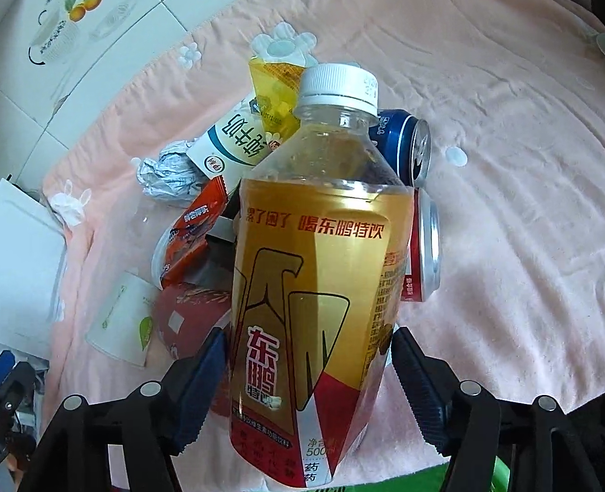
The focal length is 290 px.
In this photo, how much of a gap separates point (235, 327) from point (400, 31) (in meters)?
0.42

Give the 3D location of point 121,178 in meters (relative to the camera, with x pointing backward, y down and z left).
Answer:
(-0.461, -0.131, 0.344)

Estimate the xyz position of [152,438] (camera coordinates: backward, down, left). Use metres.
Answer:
(-0.052, 0.047, 0.037)

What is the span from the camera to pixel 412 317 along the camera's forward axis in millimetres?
167

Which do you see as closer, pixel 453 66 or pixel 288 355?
pixel 288 355

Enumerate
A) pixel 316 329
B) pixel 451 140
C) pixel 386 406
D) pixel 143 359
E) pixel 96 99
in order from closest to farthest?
pixel 316 329
pixel 386 406
pixel 451 140
pixel 143 359
pixel 96 99

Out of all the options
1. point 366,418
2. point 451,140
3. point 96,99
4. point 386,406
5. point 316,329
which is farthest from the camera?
point 96,99

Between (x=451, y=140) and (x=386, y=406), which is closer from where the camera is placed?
(x=386, y=406)

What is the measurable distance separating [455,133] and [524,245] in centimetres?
11.8

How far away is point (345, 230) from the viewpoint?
3.02 inches

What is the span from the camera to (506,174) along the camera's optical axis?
0.18 m

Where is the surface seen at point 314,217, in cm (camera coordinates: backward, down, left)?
(-7.6, -0.8, -0.3)

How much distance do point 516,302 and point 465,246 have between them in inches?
2.05

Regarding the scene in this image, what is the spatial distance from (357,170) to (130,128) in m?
0.46

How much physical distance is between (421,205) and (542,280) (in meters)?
0.10

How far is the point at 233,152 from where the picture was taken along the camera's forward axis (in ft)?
0.86

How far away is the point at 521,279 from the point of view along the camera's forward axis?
0.14 metres

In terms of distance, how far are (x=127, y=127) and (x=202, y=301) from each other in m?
0.40

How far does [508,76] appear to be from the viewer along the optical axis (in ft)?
0.70

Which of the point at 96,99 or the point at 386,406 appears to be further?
the point at 96,99

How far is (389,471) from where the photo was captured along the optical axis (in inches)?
4.60

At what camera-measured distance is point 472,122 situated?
0.21 metres

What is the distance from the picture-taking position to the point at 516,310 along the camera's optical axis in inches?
5.20
